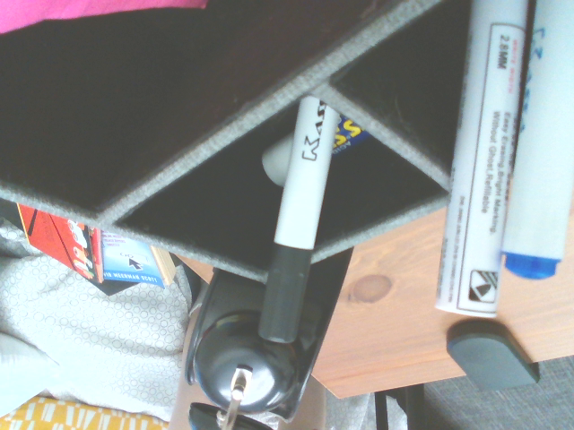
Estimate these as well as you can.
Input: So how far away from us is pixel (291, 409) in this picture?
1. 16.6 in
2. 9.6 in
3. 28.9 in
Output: 2.
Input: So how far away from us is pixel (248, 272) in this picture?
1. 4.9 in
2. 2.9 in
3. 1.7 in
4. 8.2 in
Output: 4.
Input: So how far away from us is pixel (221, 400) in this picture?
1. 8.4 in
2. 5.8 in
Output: 1.
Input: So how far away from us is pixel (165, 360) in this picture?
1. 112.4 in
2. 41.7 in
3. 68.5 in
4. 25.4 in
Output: 2.
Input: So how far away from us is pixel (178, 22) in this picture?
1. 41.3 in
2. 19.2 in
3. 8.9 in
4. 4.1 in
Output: 3.
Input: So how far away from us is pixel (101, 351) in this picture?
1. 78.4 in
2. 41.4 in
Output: 2.
